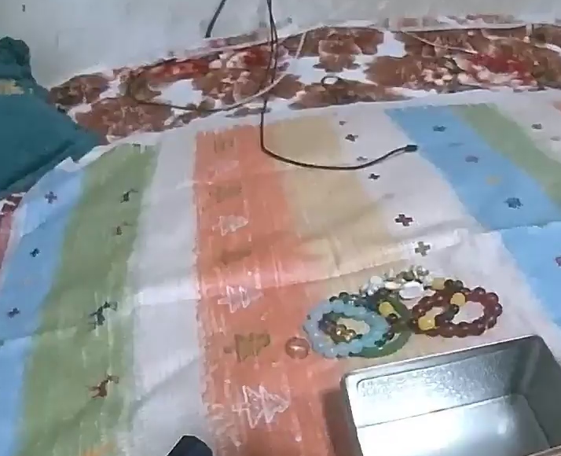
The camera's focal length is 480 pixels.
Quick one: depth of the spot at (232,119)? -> 32.2 in
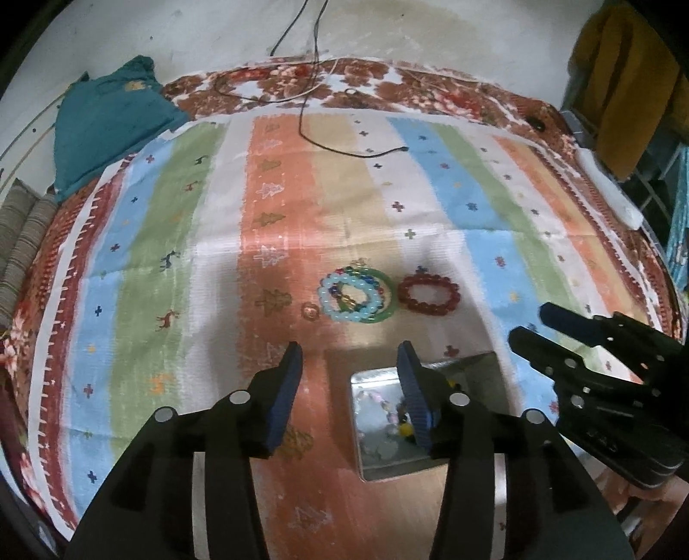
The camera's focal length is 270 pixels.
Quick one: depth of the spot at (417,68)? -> 27.0 in
